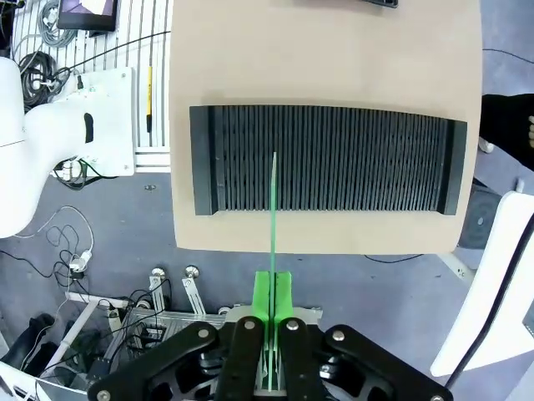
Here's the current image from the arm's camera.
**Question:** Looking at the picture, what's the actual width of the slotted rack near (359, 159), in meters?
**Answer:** 0.177 meters

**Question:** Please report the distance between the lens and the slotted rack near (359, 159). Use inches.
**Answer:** 19.2 inches

